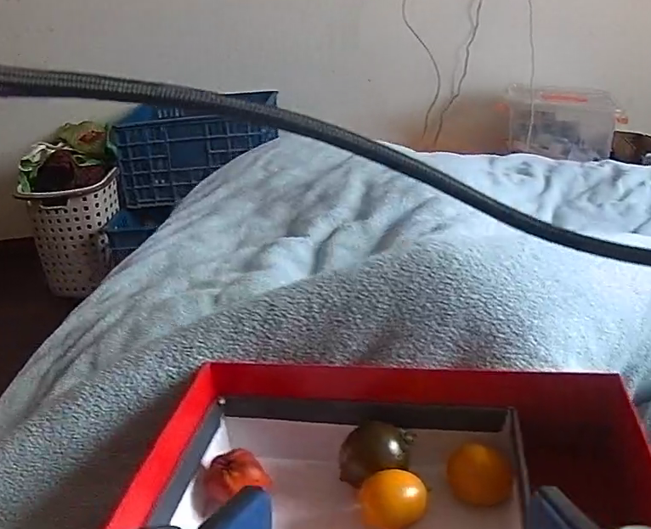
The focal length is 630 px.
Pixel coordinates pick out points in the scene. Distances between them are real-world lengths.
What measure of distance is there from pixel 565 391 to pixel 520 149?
1546 millimetres

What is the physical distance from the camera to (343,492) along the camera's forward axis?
329mm

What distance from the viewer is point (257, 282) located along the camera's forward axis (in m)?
0.626

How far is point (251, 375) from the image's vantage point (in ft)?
1.171

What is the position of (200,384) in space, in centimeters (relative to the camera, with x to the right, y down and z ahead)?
(-7.1, 6.5, 34.6)

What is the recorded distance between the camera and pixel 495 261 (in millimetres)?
365

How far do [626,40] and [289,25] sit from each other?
1061mm

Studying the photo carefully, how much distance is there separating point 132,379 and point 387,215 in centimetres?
46.7

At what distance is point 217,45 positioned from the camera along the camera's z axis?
189.5 cm

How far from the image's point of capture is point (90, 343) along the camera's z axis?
1.982 ft

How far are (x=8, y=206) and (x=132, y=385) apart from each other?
2.072 metres

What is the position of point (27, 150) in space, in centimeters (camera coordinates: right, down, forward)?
(-104.2, -42.2, 203.6)

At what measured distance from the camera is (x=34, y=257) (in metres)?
2.171

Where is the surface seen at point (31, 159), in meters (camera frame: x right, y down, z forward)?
(-0.887, -0.338, 1.766)

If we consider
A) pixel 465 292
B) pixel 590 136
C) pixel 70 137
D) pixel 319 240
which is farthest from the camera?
pixel 70 137

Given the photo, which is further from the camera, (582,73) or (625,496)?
(582,73)

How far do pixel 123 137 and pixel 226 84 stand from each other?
38.6 centimetres

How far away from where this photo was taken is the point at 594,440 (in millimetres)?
322

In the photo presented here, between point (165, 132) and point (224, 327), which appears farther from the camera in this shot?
point (165, 132)

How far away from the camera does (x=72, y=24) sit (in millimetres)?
1864

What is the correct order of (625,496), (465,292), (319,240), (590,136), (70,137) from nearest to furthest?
(625,496) → (465,292) → (319,240) → (590,136) → (70,137)

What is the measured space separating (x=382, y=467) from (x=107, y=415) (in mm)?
162
